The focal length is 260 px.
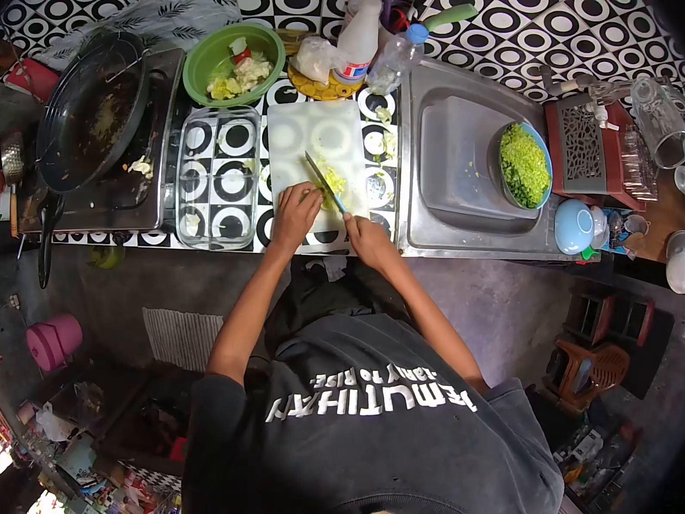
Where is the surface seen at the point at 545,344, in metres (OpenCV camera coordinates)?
(2.006, 0.872, 1.906)

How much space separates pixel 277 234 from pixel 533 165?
581 millimetres

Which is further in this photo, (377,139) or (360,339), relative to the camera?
(377,139)

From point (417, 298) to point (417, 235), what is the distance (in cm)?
23.2

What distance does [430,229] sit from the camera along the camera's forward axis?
58.3cm

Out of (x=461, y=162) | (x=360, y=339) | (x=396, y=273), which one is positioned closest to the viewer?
(x=360, y=339)

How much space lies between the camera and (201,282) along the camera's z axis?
1.285 meters

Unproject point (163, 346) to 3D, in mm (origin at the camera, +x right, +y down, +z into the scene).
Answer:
(-1103, 573, 1290)

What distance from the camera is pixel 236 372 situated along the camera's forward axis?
33.6cm

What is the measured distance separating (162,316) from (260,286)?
1.301 meters

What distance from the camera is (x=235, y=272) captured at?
1294 mm

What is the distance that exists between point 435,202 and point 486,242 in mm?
174

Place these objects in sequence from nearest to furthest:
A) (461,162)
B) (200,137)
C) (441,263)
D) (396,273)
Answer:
(396,273) → (200,137) → (461,162) → (441,263)

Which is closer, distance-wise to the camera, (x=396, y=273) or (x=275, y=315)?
(x=396, y=273)

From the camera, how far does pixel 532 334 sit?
181.4cm

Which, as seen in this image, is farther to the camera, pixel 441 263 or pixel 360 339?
pixel 441 263

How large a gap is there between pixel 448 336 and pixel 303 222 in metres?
0.324

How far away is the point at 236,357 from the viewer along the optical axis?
0.350m

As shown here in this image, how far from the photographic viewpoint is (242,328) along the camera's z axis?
370 mm

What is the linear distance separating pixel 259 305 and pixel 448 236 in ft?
1.456

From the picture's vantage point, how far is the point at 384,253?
16.48 inches

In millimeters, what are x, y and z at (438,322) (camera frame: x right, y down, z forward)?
(149, 102, 380)

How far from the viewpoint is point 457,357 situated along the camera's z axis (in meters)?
0.356
